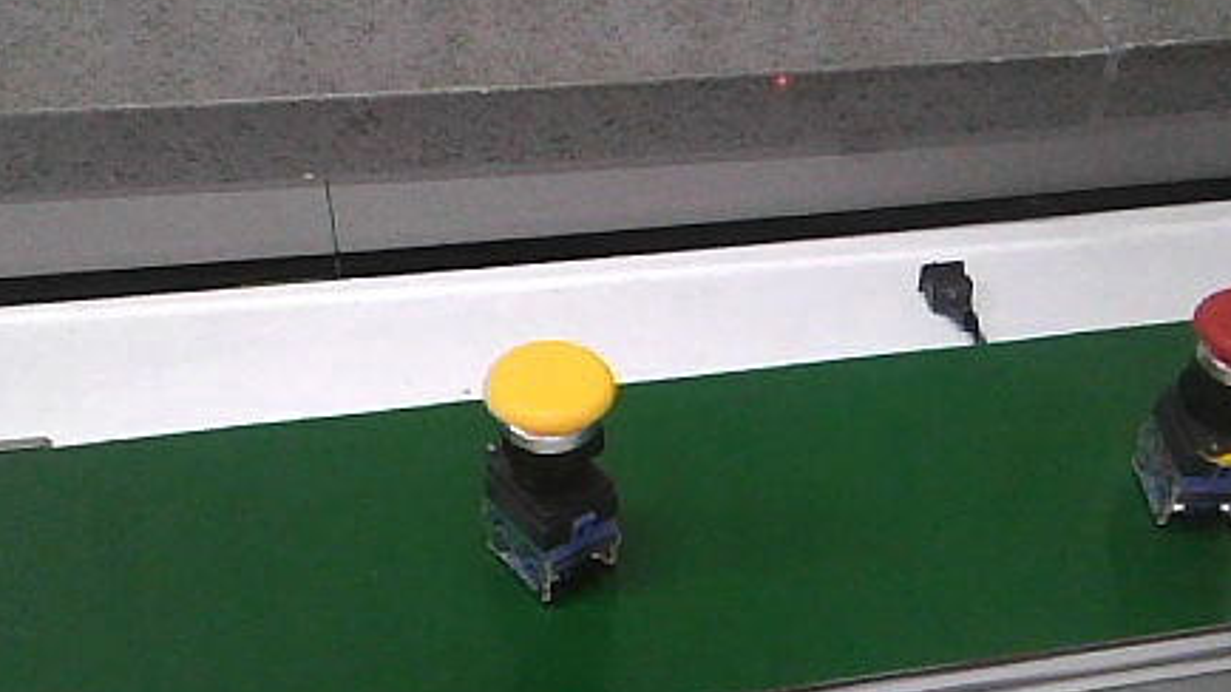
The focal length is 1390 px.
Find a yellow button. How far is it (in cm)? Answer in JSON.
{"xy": [554, 389], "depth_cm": 38.3}
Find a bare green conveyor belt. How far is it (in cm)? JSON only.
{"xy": [12, 631], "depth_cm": 41.8}
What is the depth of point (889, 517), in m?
0.46
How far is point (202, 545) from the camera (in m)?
0.45
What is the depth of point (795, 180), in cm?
67.7
